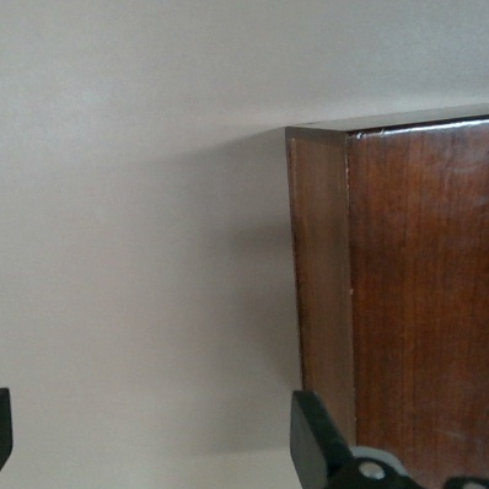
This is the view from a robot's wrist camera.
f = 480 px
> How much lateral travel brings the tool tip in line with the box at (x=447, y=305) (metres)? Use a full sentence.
Seen from the wrist camera, the box at (x=447, y=305) is offset from the fingertips by 0.20 m right.
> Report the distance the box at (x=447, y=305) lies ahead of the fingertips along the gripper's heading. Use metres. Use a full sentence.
Only counting the approach direction, the box at (x=447, y=305) is forward of the fingertip plane by 0.18 m.
